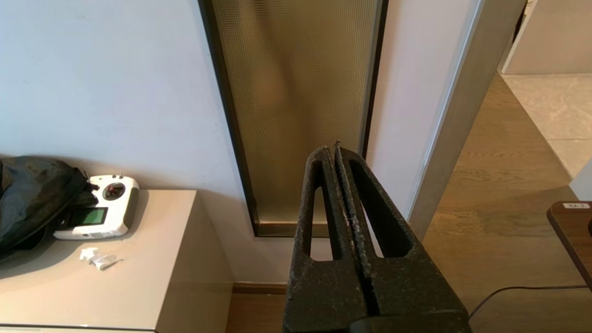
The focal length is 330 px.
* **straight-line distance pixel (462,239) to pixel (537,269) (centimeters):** 30.5
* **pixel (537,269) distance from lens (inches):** 55.4
